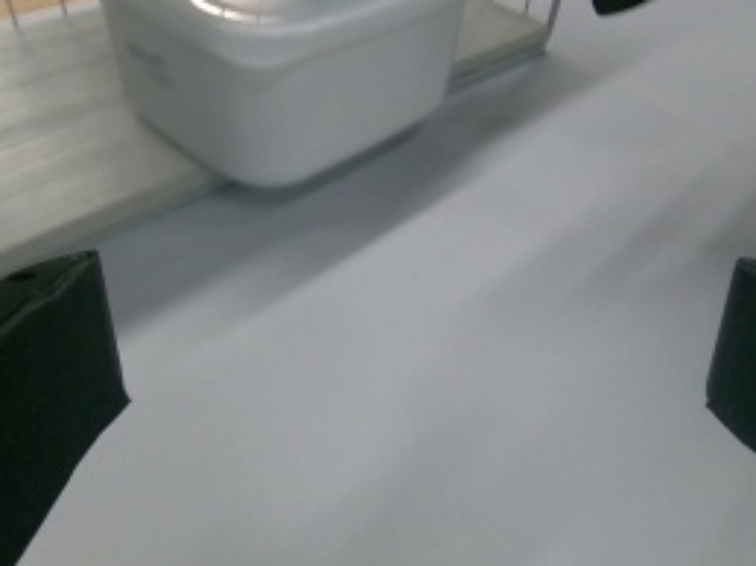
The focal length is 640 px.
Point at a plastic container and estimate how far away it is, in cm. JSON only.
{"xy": [287, 39], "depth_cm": 18.8}
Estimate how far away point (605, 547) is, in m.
0.168
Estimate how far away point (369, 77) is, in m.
0.225
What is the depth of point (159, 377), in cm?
19.3
